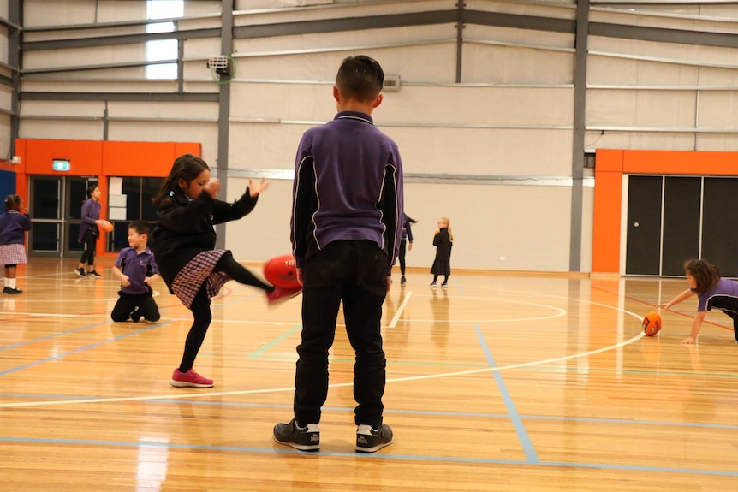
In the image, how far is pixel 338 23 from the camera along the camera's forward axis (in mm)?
18062

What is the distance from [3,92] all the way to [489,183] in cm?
1317

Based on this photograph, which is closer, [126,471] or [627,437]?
[126,471]

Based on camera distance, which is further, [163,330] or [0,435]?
[163,330]

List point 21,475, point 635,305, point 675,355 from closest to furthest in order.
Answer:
point 21,475 < point 675,355 < point 635,305

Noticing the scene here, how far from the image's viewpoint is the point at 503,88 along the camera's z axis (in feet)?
58.3

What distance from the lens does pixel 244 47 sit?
727 inches

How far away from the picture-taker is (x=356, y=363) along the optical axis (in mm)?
2977

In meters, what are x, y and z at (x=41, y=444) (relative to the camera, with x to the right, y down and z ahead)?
(-1.37, 0.83, 2.86)

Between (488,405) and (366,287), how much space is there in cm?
140

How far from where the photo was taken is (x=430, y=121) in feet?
59.0

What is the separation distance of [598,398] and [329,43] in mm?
15650

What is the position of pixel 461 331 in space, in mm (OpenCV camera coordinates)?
(944, 870, 6941)

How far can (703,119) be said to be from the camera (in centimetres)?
1742

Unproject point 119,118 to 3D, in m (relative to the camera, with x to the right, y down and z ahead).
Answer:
(-6.81, -3.48, 18.64)

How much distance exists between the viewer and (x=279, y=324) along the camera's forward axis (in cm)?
720

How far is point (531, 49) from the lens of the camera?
17828mm

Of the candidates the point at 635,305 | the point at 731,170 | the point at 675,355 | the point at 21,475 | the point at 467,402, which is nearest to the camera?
the point at 21,475

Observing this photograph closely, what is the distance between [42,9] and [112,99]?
3190mm

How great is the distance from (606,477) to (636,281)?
15214 mm

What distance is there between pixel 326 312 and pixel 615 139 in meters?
16.5

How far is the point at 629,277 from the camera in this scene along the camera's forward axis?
58.0 feet

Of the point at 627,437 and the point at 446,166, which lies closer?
the point at 627,437
